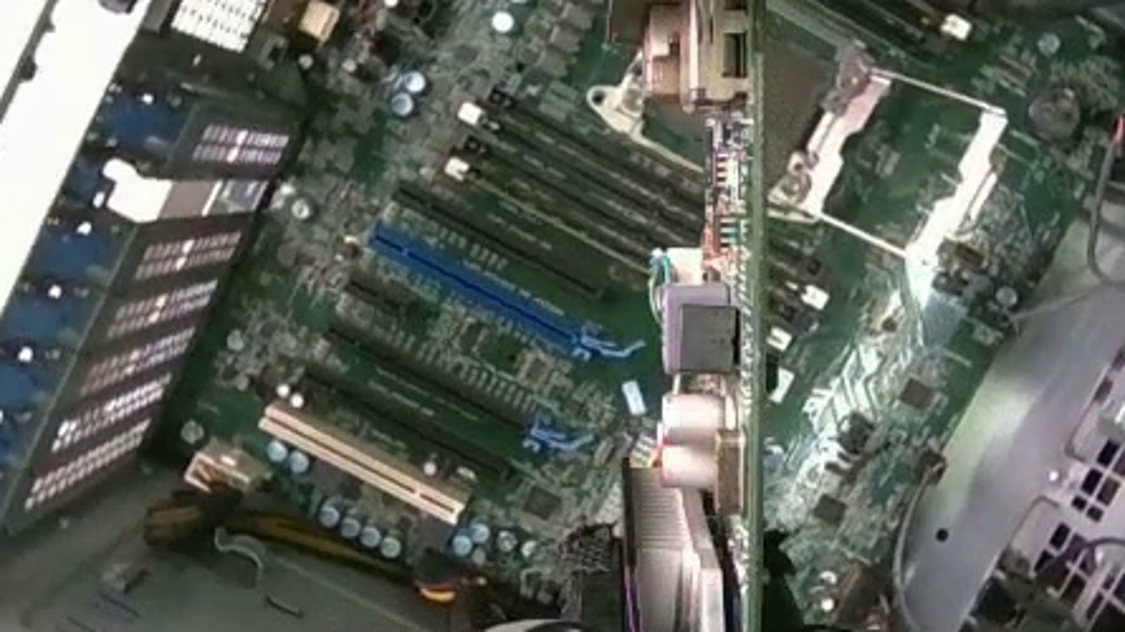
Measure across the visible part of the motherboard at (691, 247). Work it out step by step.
Real size ≈ 29.5 cm
Edge pixels: (307, 53), (975, 391)
Apparent size = √((975 − 307)² + (391 − 53)²) = 749 px
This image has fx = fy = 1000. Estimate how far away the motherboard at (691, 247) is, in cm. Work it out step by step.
Distance from the camera = focal length × real size ÷ apparent size = 1000 × 29.5 ÷ 749 = 39.4 cm
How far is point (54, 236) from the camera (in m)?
0.268
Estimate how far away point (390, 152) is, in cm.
38.7
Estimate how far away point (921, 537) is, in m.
0.419
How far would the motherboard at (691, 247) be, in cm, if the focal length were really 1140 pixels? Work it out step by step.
Distance from the camera = focal length × real size ÷ apparent size = 1140 × 29.5 ÷ 749 = 44.9 cm
